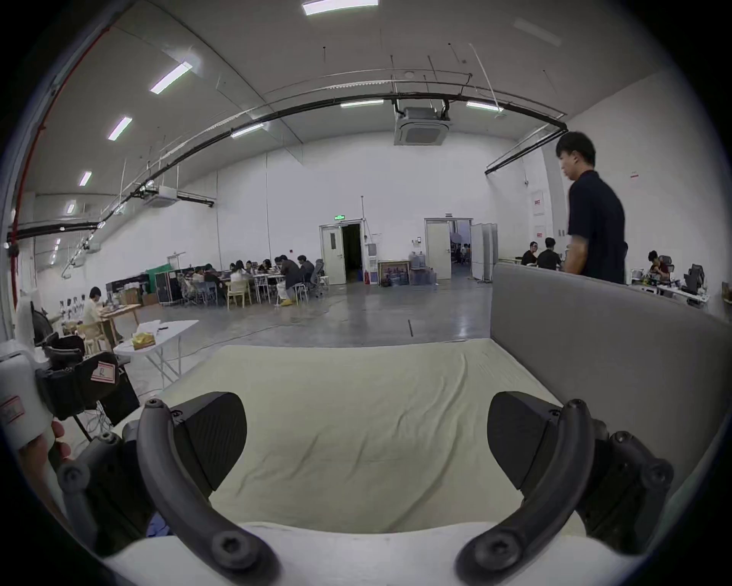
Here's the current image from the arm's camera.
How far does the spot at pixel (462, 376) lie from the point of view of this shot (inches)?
Around 36.3 inches

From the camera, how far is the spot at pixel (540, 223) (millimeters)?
Around 5703 millimeters

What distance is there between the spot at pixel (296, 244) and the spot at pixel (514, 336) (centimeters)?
Around 726.7 centimeters

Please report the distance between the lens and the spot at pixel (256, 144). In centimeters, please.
Around 578.4 centimeters

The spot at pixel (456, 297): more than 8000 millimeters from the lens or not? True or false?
False

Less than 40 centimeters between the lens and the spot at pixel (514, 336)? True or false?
False

